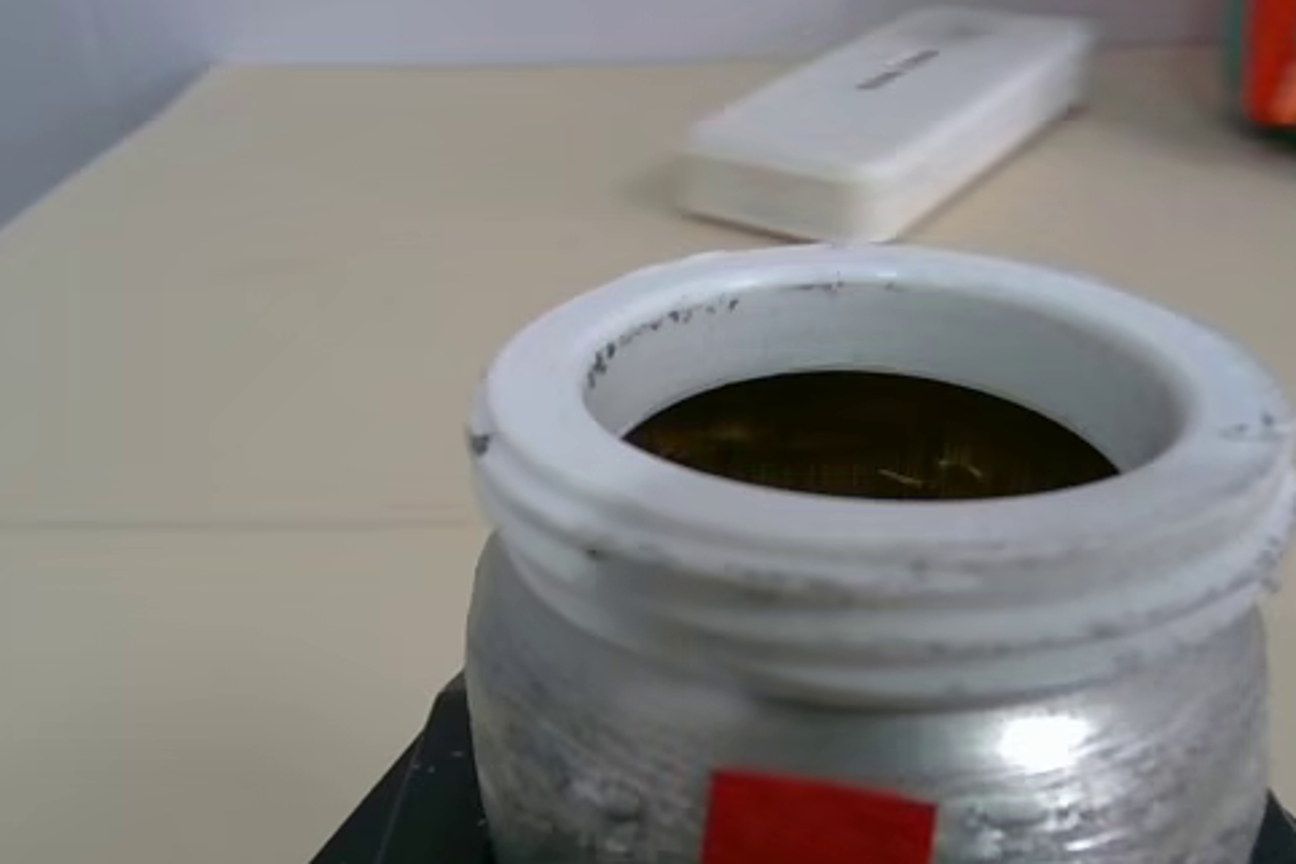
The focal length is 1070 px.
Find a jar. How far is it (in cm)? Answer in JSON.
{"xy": [1037, 666], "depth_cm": 5.2}
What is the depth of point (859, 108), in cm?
40.5
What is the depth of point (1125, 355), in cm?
6.4
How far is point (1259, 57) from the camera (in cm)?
39.9
